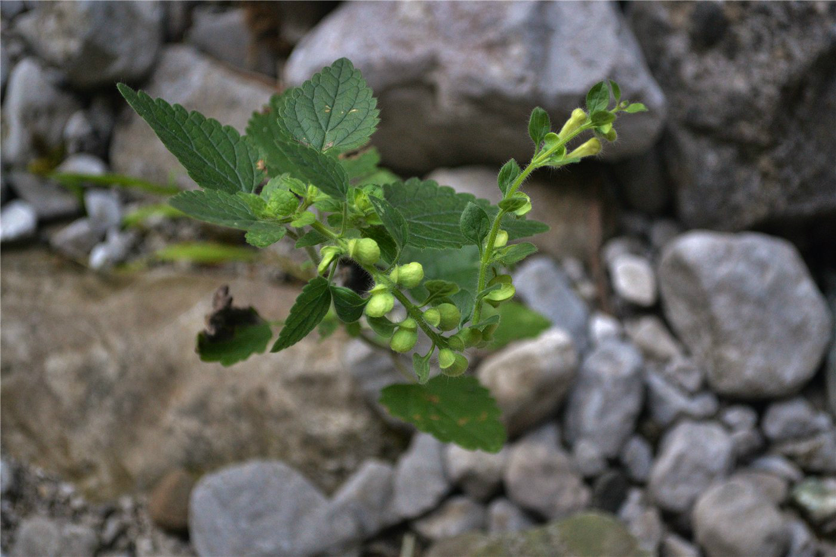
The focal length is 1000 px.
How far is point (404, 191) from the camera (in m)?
0.356
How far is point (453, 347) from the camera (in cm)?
31.3
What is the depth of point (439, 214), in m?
0.353
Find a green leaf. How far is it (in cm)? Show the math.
Location: (199, 143)
Edge pixels: (117, 86), (257, 185)
Apparent size = √((257 - 117)² + (185 - 86)²) = 171 px
Actual size ≈ 5.8 cm
Distance from the camera = focal length × actual size / apparent size = 1000 × 5.8 / 171 = 33.9 cm
